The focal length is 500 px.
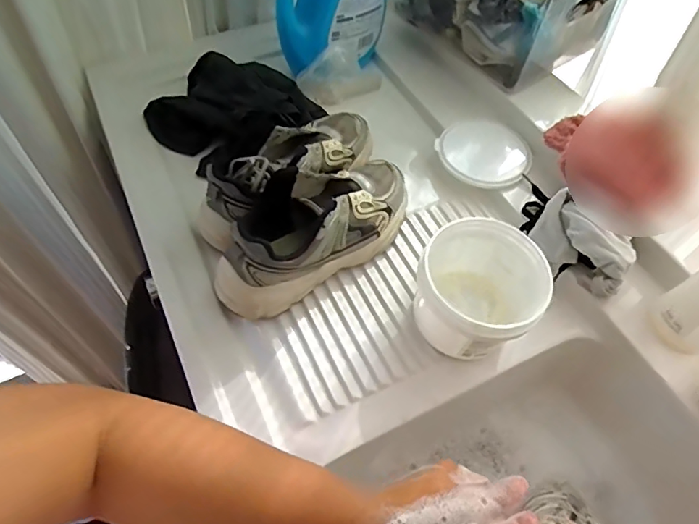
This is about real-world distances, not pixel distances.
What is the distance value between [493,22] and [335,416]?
56.4cm

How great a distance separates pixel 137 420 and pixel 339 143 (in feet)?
1.322

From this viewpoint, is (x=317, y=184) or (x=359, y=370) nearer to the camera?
(x=359, y=370)

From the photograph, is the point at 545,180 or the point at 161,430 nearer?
the point at 161,430

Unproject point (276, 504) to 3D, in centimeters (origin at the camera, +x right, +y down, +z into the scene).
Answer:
(-4.6, 15.3, 31.3)

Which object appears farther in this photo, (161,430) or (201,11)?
(201,11)

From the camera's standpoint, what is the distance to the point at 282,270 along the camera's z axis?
493 millimetres

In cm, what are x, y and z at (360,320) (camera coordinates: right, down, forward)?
(1.2, 6.5, 54.3)

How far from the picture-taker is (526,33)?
638 millimetres

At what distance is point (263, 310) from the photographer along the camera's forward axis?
0.522 meters

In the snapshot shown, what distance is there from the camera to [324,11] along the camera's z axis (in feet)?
2.363

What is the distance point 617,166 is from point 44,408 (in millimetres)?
606

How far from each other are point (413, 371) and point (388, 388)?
1.29 inches

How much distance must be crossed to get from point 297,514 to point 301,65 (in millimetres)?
642

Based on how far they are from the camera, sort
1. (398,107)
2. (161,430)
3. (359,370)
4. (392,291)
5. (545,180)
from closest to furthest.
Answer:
(161,430) → (359,370) → (392,291) → (545,180) → (398,107)

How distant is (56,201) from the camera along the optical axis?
0.826m

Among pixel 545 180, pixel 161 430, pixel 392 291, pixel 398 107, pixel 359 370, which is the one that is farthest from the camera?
pixel 398 107

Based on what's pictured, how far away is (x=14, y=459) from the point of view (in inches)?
10.27

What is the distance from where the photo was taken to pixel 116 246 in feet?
3.294

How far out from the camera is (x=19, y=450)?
0.265 meters

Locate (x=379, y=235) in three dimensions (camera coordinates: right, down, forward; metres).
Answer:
(0.034, -0.030, 0.571)

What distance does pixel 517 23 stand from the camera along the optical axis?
660mm

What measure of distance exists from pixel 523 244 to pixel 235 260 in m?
0.289
